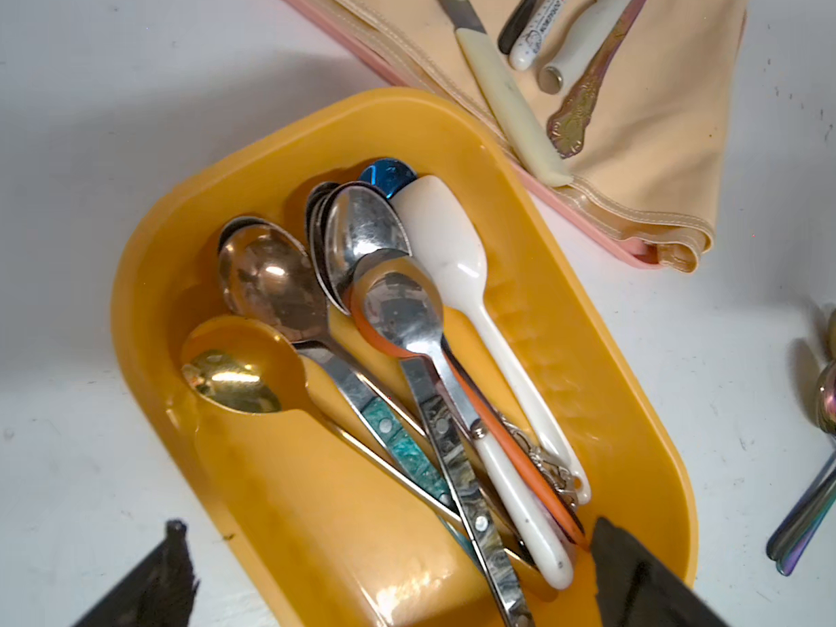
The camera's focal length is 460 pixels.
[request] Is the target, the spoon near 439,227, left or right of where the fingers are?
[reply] right
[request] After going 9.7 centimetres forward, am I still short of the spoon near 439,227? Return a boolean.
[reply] true
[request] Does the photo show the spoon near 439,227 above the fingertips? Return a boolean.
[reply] true
